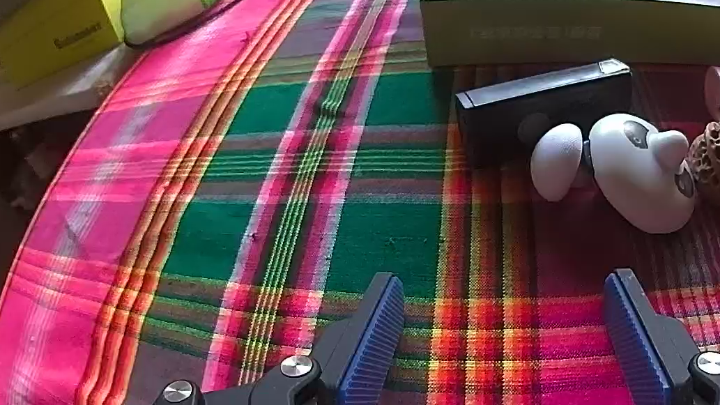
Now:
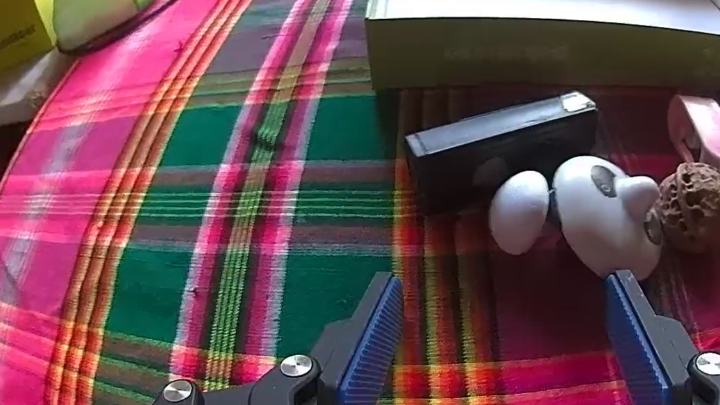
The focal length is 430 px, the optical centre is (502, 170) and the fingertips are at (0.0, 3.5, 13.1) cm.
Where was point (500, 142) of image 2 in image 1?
[541, 99]
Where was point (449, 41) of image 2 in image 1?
[497, 20]
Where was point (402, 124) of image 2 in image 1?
[455, 94]
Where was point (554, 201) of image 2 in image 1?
[588, 151]
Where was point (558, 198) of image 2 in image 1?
[592, 148]
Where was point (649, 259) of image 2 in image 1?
[681, 210]
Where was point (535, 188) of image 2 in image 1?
[571, 139]
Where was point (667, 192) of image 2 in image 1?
[698, 149]
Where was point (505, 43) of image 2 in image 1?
[549, 22]
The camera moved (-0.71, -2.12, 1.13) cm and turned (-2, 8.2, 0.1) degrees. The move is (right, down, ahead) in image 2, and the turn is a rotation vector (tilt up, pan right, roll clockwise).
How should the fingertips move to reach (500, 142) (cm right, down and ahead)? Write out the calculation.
Match in image 1: (541, 99)
Lens distortion: small
Corrected for the turn = (541, 99) rotated by (2, -8.2, -0.1) degrees = (479, 84)
Disparity in y = 84 - 142 = -58 px
Pixels from centre = 84 - 170 = -86 px
Depth = (focal length * move down - pixels from centre * move ahead) / disparity = (430 * (-2.12) - (-86) * 1.13) / (-58) = (-911.6 - (-97.18)) / (-58) = -814.42 / (-58) = 14.0 cm
Right of the camera = (x - centre x) * depth / focal length = (500 - 502) * 14.0 / 430 = -0.1 cm
Down from the camera = (y - centre y) * depth / focal length = (142 - 170) * 14.0 / 430 = -0.9 cm
From the fingertips = (right, down, depth) - fingertips = (-0.1, -0.9, 14.0) - (0.0, 3.5, 13.1) = (-0.1, -4.4, 0.9) cm
Would closing now pinch that exact spot? no
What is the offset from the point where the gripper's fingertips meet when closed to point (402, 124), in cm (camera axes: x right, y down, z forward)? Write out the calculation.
Match in image 1: (455, 94)
Lens distortion: small
Corrected for the turn = (455, 94) rotated by (2, -8.2, -0.1) degrees = (391, 76)
Disparity in y = 76 - 124 = -48 px
Pixels from centre = 76 - 170 = -94 px
Depth = (focal length * move down - pixels from centre * move ahead) / disparity = (430 * (-2.12) - (-94) * 1.13) / (-48) = (-911.6 - (-106.22)) / (-48) = -805.38 / (-48) = 16.8 cm
Right of the camera = (x - centre x) * depth / focal length = (402 - 502) * 16.8 / 430 = -3.9 cm
Down from the camera = (y - centre y) * depth / focal length = (124 - 170) * 16.8 / 430 = -1.8 cm
From the fingertips = (right, down, depth) - fingertips = (-3.9, -1.8, 16.8) - (0.0, 3.5, 13.1) = (-3.9, -5.3, 3.7) cm
Would closing now pinch that exact spot? no
